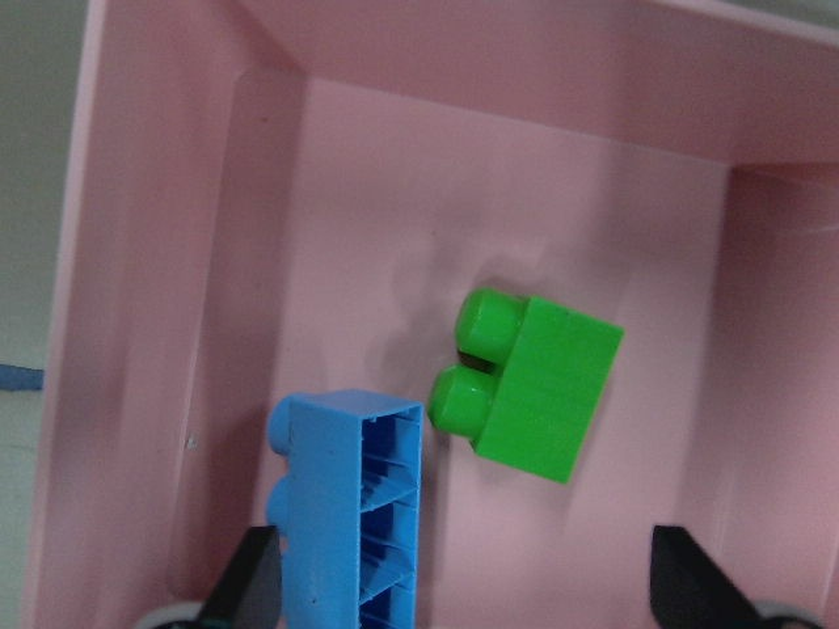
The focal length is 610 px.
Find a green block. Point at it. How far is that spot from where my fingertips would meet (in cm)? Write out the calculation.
Where the fingertips would meet: at (470, 534), depth ~ 16.0 cm
Green block: at (522, 409), depth ~ 23.1 cm
Ahead = object depth - fingertip depth = 23.1 - 16.0 = 7.1 cm
Right of the fingertips ~ 2.5 cm
Down from the fingertips ~ -2.2 cm
Total distance = sqrt(ahead**2 + right**2 + down**2) = sqrt(7.1**2 + 2.5**2 + (-2.2)**2) = 7.8 cm
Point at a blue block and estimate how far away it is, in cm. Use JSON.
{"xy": [345, 503], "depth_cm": 19.9}
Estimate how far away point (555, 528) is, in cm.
27.2
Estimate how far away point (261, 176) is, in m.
0.249
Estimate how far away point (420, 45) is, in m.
0.198
